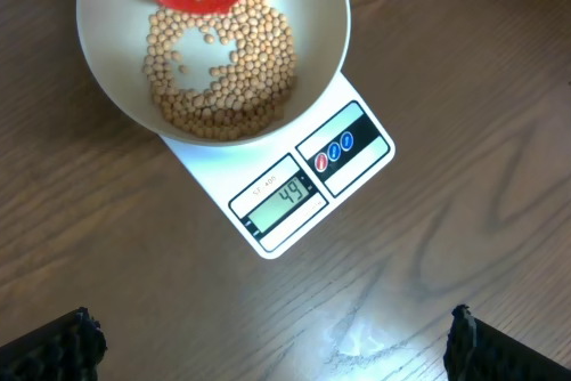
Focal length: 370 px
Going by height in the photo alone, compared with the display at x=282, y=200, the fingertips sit lower.
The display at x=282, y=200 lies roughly 8.6 inches from the fingertips.
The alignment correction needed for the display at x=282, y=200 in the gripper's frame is 0.2 inches right and 2.4 inches down.
